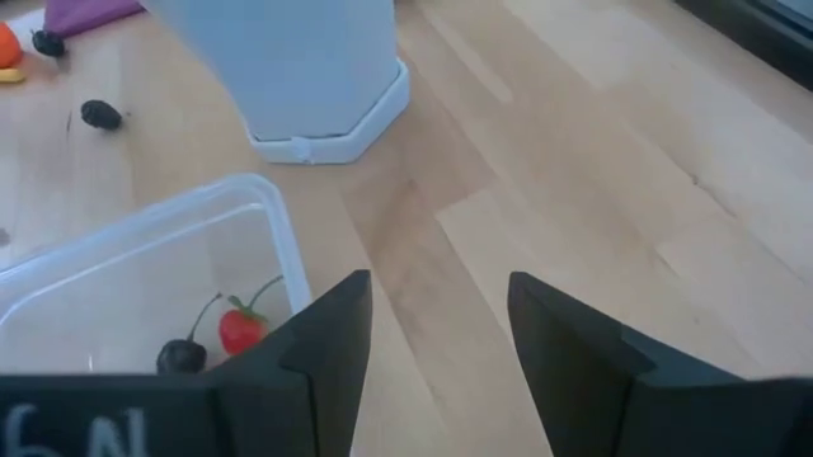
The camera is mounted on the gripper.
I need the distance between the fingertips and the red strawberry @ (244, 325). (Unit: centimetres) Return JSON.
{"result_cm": 15.1}
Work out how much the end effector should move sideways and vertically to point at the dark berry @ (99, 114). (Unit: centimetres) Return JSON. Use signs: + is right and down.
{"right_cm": -25.7, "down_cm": -2.4}
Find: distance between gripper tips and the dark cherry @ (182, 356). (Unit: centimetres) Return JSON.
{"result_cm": 17.0}
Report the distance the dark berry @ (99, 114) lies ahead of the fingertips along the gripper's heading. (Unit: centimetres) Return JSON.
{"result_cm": 24.7}
